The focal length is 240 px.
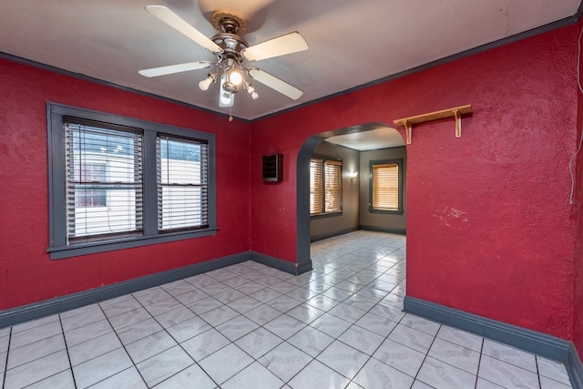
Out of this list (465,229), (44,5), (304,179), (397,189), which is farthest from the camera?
(397,189)

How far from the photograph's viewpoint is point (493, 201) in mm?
2121

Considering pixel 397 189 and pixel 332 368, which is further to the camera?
pixel 397 189

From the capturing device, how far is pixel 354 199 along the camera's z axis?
758 cm

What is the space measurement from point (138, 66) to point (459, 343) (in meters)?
4.05

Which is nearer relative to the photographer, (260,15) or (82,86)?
(260,15)

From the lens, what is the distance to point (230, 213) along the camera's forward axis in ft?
13.7

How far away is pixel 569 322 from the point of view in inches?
73.0

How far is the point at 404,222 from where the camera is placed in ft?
22.5

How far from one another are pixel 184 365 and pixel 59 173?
2.40 metres

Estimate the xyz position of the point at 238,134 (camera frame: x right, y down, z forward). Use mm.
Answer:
(-949, -1070, 4277)

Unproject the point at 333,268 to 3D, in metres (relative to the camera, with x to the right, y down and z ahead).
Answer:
(0.72, 1.26, 4.09)

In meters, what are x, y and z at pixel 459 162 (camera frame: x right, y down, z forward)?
(1.60, -0.30, 2.29)

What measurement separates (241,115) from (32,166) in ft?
8.85

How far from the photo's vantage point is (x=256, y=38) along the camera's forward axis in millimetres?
2023

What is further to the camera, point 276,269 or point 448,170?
point 276,269

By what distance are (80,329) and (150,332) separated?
70 centimetres

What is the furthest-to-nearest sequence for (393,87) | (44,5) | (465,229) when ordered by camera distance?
(393,87)
(465,229)
(44,5)

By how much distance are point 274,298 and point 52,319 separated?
229cm

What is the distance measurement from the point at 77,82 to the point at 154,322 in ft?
9.03

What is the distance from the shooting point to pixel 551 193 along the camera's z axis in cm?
189

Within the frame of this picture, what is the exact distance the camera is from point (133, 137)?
10.3 feet

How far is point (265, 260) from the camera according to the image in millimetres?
4184
